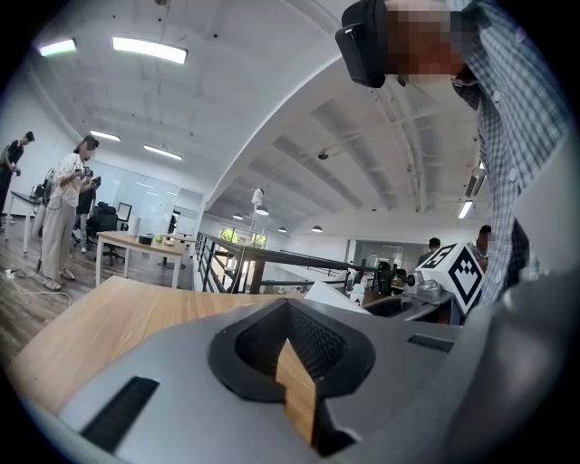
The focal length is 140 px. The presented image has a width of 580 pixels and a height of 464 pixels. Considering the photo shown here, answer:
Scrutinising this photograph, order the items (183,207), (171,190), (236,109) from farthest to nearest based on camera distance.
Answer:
(183,207) → (171,190) → (236,109)

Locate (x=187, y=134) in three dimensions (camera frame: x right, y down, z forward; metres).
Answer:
(-2.927, -2.820, 2.917)

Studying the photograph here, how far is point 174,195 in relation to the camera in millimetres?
3710

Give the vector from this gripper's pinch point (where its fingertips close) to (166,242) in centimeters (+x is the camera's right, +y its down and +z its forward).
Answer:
(-160.4, 8.5, 133.0)

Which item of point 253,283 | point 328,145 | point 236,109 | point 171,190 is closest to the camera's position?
point 253,283

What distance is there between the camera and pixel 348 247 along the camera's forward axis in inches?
221.31

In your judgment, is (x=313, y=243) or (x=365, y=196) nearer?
(x=365, y=196)

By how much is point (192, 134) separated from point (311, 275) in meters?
7.108

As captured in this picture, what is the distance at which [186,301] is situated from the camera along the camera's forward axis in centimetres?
43.5

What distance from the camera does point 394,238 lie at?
4541 mm

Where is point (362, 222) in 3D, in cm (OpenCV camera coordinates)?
(315.6, -40.4, 545.9)

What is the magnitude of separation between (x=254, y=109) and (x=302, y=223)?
5.269 meters

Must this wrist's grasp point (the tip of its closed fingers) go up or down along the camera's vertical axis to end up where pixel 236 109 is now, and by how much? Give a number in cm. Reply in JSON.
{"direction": "up", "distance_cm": 266.3}

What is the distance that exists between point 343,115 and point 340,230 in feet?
15.081

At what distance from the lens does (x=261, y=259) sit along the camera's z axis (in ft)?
3.022

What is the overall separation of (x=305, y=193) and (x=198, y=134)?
13.712 feet

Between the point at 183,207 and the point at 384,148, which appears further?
the point at 183,207

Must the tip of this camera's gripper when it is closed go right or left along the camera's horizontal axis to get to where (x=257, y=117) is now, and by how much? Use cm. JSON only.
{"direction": "left", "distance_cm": 66.8}

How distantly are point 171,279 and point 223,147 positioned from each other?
3.729 metres

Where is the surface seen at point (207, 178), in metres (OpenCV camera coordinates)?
(-3.054, -2.025, 4.514)

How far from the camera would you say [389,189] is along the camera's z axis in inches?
149.43

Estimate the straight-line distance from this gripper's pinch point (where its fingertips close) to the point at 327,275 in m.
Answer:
6.430

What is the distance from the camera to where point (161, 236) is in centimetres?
145.5

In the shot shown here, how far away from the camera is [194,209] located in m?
4.399

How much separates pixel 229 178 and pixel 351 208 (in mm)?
5253

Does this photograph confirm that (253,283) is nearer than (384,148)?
Yes

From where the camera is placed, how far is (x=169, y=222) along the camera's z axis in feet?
11.839
